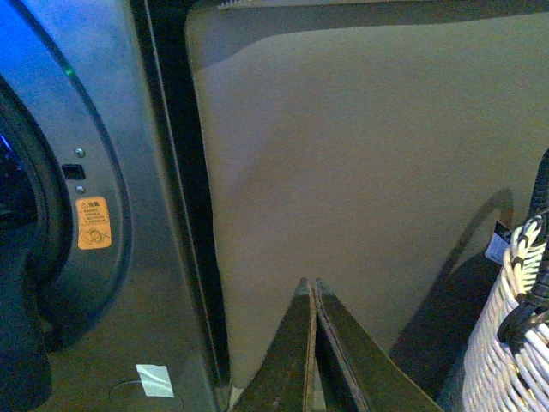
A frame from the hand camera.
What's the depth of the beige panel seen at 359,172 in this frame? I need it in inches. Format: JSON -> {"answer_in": 12.6}
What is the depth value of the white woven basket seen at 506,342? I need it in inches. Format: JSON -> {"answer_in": 8.3}
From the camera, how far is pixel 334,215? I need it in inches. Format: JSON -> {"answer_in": 13.6}
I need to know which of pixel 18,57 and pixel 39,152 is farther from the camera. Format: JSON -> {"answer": "pixel 39,152"}
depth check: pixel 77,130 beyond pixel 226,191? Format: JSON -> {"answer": false}
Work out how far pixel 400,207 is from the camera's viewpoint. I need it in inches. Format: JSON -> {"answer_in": 13.3}
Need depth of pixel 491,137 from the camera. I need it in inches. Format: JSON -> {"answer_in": 11.7}
